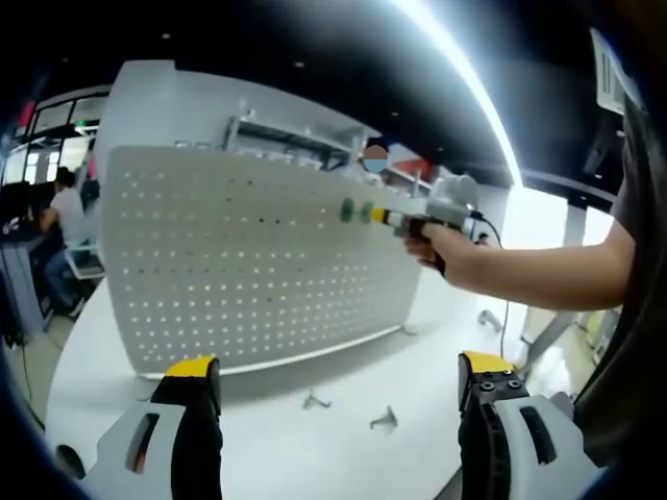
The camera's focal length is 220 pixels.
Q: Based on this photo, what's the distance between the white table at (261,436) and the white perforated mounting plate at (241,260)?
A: about 11 inches
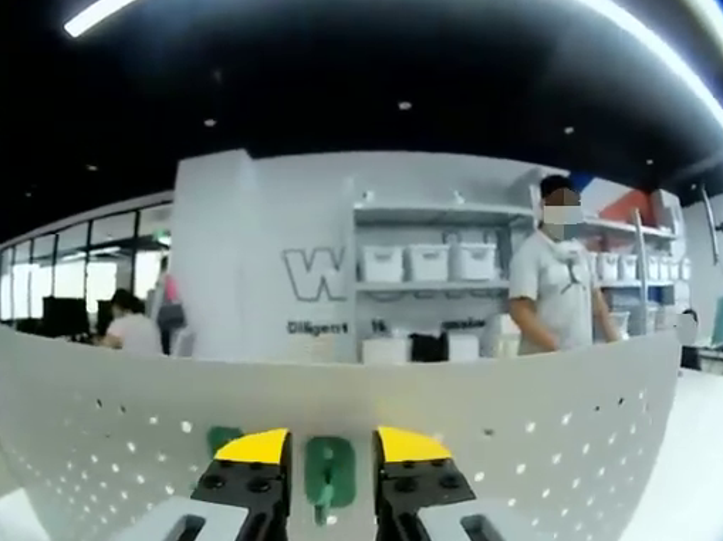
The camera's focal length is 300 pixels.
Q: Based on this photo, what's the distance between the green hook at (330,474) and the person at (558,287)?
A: about 53 inches
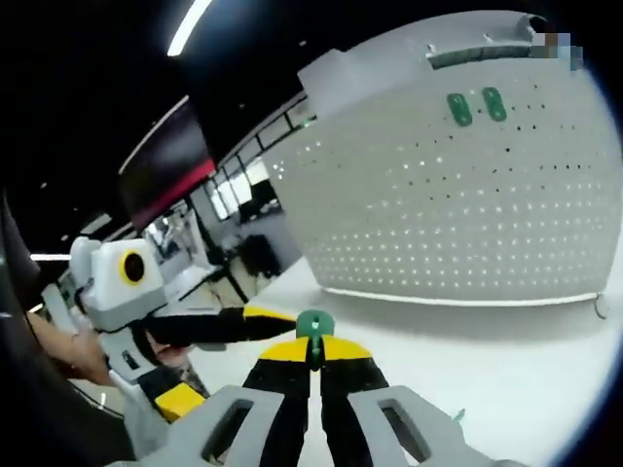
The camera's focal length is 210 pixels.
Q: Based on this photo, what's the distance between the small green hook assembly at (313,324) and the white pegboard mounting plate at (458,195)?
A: about 10 inches
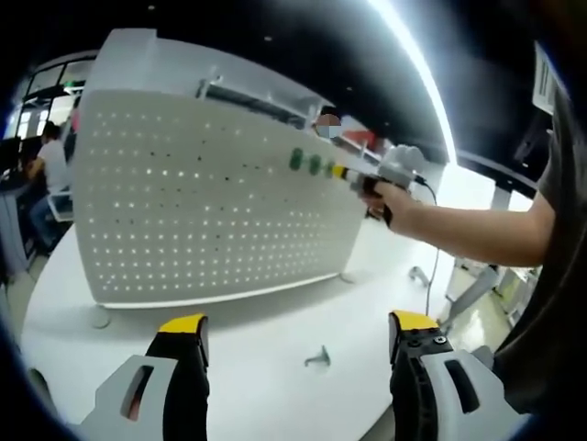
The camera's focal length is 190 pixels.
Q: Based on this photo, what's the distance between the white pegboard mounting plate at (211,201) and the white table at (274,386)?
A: about 12 inches
